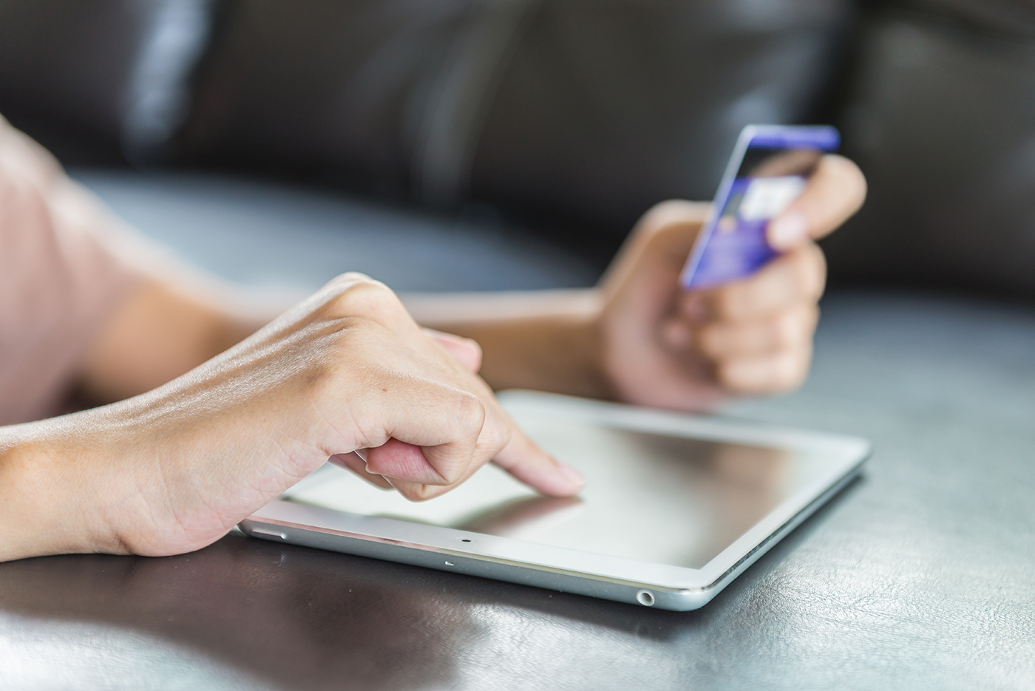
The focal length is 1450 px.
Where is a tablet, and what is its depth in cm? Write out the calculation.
Pixel: (618, 520)
Edges: (245, 530), (851, 479)
Size in the image = √((851 - 245)² + (530 - 479)²) = 608 px
Physical size ≈ 17.6 cm
Depth = focal length × physical size / size in the image = 1450 × 17.6 / 608 = 42.0 cm
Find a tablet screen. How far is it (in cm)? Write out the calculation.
Pixel: (612, 502)
Edges: (284, 497), (823, 468)
Size in the image = √((823 - 284)² + (497 - 468)²) = 540 px
Physical size ≈ 16.0 cm
Depth = focal length × physical size / size in the image = 1450 × 16.0 / 540 = 43.0 cm
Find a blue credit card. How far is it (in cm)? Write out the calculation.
Pixel: (755, 199)
Edges: (696, 287), (802, 127)
Size in the image = √((802 - 696)² + (287 - 127)²) = 192 px
Physical size ≈ 7.3 cm
Depth = focal length × physical size / size in the image = 1450 × 7.3 / 192 = 55.1 cm
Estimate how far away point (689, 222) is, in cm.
61.2
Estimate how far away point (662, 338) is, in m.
0.621
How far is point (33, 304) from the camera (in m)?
0.625
